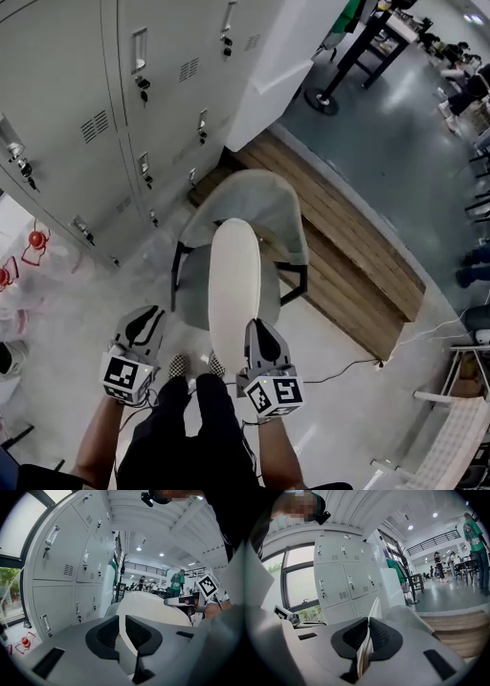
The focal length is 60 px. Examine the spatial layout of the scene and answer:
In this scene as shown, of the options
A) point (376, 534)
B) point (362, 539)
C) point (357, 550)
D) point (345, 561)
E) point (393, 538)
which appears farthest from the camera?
point (393, 538)

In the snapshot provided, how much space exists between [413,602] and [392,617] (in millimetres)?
1353

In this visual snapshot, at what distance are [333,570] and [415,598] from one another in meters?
1.994

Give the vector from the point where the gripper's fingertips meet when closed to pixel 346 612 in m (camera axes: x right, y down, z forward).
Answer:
(-0.228, 0.205, 0.466)

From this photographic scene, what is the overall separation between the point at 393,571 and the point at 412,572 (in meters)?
1.805

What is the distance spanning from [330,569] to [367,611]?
66.6cm

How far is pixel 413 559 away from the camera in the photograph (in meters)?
4.477

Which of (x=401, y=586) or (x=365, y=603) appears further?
(x=401, y=586)

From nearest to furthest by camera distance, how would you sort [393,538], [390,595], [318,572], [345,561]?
[318,572] → [345,561] → [390,595] → [393,538]

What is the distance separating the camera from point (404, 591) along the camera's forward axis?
216.4 cm

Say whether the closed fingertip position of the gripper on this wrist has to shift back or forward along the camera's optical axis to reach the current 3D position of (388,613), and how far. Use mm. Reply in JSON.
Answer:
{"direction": "forward", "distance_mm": 414}

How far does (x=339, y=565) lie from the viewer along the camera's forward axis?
0.596m

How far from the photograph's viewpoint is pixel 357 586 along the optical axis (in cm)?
68.9

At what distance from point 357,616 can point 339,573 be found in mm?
541

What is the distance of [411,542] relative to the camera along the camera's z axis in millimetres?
3941

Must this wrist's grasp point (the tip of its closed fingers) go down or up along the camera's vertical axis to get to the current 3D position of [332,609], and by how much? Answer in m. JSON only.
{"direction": "down", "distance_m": 0.146}

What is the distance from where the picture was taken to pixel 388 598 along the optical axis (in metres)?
0.976

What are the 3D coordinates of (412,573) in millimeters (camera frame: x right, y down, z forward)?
(1924, -648, 2176)

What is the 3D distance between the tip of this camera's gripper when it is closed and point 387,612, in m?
0.495

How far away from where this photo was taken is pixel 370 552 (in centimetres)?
93.2

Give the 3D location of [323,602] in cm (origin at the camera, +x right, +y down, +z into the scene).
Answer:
(-43.1, 12.7, 46.2)

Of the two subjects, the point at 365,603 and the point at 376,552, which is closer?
the point at 365,603

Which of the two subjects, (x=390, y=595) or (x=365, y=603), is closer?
(x=365, y=603)

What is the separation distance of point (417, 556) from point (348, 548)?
6.538 m

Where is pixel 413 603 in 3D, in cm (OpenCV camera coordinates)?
(126.8, 41.6, 135.2)

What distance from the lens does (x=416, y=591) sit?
2.312 m

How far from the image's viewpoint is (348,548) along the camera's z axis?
2.289 feet
